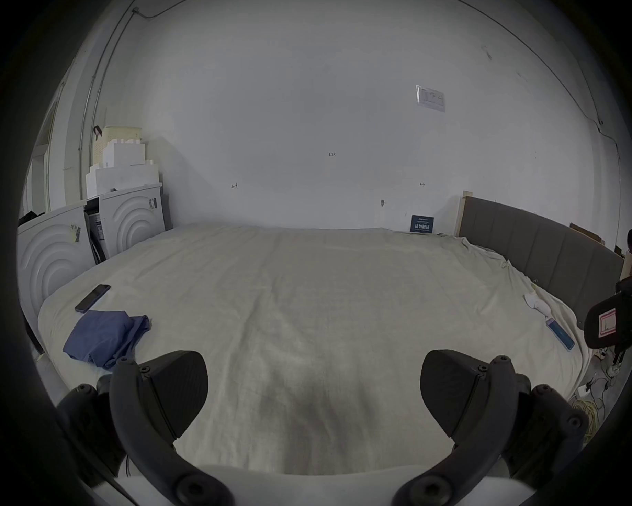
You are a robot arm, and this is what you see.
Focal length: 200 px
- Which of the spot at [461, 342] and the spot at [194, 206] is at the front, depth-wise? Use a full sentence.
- Out of the spot at [461, 342] and the spot at [194, 206], closest to the camera is the spot at [461, 342].
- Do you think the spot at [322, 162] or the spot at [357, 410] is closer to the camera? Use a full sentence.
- Of the two, the spot at [322, 162] and the spot at [357, 410], the one nearest the camera is the spot at [357, 410].
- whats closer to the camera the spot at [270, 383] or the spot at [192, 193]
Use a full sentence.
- Of the spot at [270, 383] and the spot at [192, 193], the camera is closer to the spot at [270, 383].
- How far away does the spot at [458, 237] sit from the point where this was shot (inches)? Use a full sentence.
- The distance from the camera to the spot at [458, 237] is 44.6in.
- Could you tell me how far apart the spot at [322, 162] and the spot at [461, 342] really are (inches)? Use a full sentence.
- Measured point to point, the spot at [322, 162] and the spot at [461, 342] are 45.3in apart.
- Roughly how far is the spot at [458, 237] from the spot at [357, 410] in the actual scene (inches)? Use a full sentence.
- A straight line from the spot at [458, 237] to the spot at [357, 410] would be 53.4in long.
